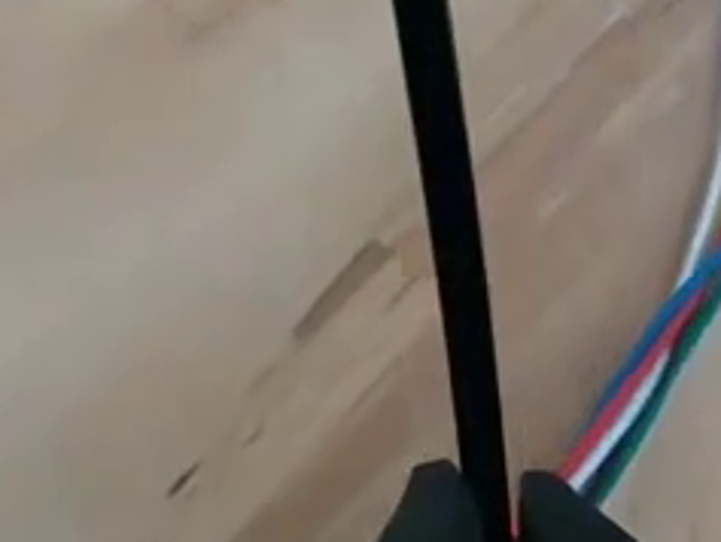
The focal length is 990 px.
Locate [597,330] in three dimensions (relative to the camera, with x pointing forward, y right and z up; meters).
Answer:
(0.183, 0.045, -0.011)

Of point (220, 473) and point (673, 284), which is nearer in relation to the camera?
point (220, 473)

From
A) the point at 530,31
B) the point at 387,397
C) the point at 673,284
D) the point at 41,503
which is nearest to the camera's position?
the point at 41,503

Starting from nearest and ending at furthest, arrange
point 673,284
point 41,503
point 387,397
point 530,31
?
1. point 41,503
2. point 387,397
3. point 673,284
4. point 530,31

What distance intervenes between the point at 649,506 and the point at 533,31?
0.117m

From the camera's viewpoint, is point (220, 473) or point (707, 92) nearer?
point (220, 473)

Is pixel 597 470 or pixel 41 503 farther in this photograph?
pixel 597 470

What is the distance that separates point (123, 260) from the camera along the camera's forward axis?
16.5 cm

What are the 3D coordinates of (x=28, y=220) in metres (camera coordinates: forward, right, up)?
(0.164, -0.054, 0.008)

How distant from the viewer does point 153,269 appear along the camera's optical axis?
6.49 inches

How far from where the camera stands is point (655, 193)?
210 millimetres

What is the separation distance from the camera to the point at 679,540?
0.526 ft

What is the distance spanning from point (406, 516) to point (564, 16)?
17.5cm

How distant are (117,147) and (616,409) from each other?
0.100m

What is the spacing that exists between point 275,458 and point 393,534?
6.8 cm

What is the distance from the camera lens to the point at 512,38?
227 millimetres

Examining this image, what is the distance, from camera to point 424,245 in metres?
0.184

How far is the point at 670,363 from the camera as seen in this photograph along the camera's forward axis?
0.599 ft

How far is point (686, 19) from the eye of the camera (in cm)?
25.1

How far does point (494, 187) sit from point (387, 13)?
0.163ft

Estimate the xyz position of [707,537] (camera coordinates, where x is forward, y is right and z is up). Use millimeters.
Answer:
(162, 59, -45)

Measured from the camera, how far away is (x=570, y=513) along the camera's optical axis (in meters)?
0.089

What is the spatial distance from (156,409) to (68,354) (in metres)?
0.016
